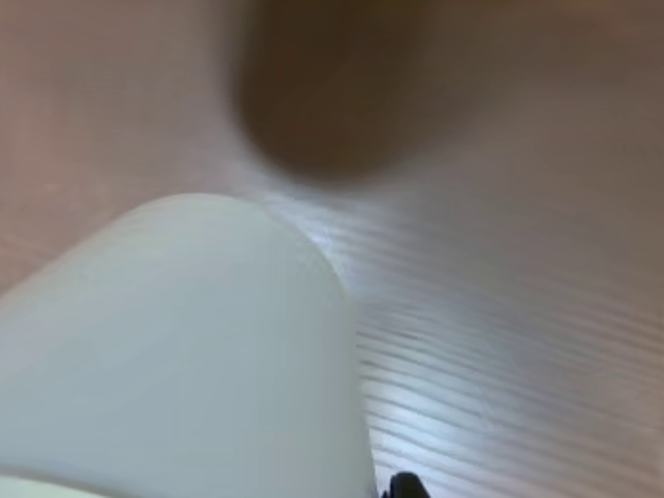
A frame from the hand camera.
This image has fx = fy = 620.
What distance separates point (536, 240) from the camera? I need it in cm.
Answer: about 19.4 cm
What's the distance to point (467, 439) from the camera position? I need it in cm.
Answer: about 22.7 cm
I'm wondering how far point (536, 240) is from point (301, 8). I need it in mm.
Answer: about 99 mm
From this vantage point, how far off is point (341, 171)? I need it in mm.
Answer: about 194 mm
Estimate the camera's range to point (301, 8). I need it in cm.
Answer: about 17.8 cm
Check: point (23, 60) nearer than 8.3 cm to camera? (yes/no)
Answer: no
